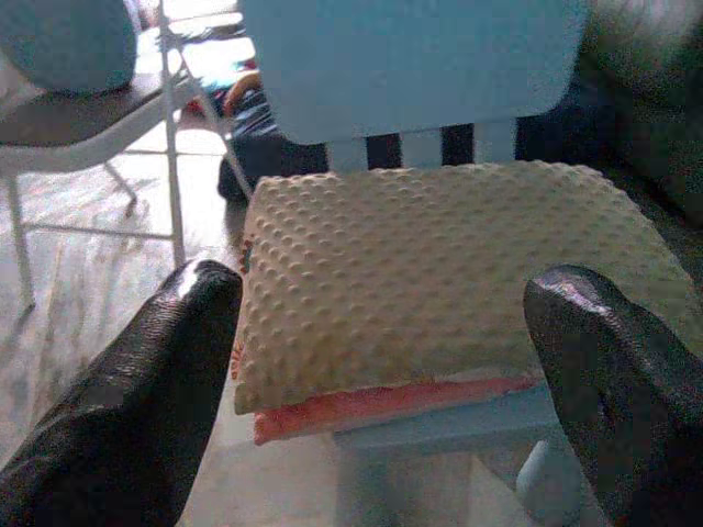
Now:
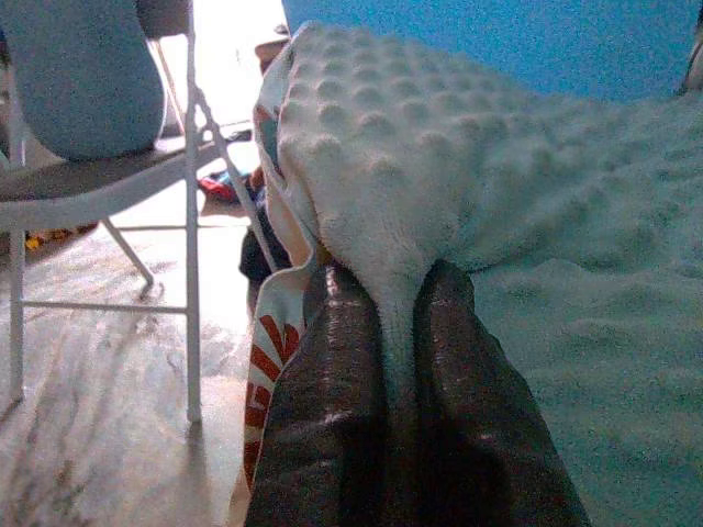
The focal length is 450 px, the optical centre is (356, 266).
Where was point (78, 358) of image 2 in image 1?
[77, 270]
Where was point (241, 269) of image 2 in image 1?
[219, 191]
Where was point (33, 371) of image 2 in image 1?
[39, 281]
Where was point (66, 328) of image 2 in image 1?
[61, 242]
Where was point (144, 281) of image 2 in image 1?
[128, 198]
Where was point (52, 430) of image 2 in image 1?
[66, 331]
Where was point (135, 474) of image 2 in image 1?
hidden
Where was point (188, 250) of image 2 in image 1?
[170, 187]
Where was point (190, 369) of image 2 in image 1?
hidden
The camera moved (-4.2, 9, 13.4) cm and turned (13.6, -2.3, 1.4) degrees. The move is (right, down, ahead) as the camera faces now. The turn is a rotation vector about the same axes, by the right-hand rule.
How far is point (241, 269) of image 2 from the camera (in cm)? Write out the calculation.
Same point in image 1: (219, 191)
Lens distortion: small
With the camera's turn undone = (219, 191) rotated by (-13.6, 2.3, -1.4) degrees = (239, 302)
Shift in y = 302 − 269 = 33 px
Pixels from centre = 302 − 266 = 36 px
Depth = (focal length × move down − pixels from centre × move ahead) ÷ shift = (450 × 9 − 36 × 13.4) ÷ 33 = (4050 − 482.4) ÷ 33 = 3567.6 ÷ 33 = 108.1 cm
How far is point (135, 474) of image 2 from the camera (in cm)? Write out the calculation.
Same point in image 1: hidden, so can't triangulate
Depth ≈ 70.0 cm
